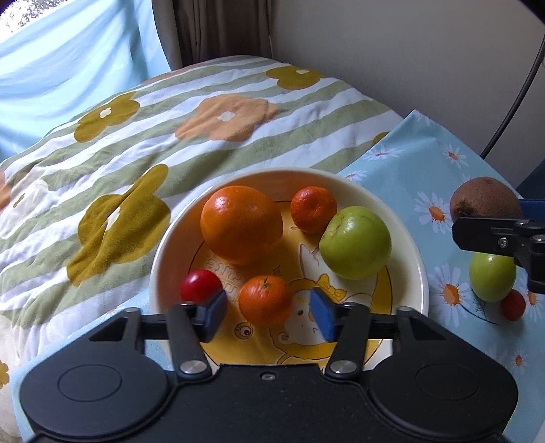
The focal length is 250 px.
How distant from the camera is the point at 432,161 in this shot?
29.2 cm

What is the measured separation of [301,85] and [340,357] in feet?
2.89

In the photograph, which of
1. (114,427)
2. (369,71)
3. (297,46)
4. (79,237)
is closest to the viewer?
(114,427)

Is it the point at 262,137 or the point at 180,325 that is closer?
the point at 180,325

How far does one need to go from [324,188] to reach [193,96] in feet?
2.38

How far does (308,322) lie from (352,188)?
11.7 cm

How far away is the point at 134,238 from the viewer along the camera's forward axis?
42.3 cm

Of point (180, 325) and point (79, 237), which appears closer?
point (180, 325)

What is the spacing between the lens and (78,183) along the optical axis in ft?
1.75

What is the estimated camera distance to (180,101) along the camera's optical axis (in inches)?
27.94

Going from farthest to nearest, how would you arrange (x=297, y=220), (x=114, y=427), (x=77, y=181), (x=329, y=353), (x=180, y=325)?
(x=77, y=181) > (x=297, y=220) > (x=329, y=353) > (x=180, y=325) > (x=114, y=427)

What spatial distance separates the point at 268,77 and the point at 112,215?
733 millimetres

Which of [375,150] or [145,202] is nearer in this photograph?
[375,150]

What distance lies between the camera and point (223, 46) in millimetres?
1023

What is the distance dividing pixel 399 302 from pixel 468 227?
89 mm

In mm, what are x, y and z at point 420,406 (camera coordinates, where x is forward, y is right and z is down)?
(41, 35, 39)

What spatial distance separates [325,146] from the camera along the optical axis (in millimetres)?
562

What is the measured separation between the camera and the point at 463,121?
1.938ft

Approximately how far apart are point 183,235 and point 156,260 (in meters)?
0.03

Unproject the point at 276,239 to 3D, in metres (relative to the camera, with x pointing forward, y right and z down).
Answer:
(0.185, 0.005, 0.002)

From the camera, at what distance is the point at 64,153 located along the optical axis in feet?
1.94

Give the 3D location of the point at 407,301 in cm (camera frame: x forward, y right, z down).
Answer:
(16.3, 10.2, 4.8)

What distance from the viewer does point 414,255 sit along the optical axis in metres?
0.17
